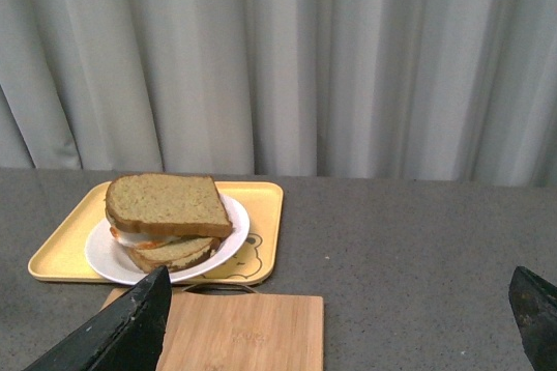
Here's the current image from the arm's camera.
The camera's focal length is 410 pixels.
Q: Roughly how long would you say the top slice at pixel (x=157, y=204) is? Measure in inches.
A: I'd put the top slice at pixel (x=157, y=204) at 5.4 in.
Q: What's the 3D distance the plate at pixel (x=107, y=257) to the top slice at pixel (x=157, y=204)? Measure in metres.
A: My estimate is 0.088 m.
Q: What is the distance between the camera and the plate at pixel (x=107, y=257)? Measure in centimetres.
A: It's 49.4 cm away.
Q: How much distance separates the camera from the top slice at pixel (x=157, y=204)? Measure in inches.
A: Close to 19.5 in.
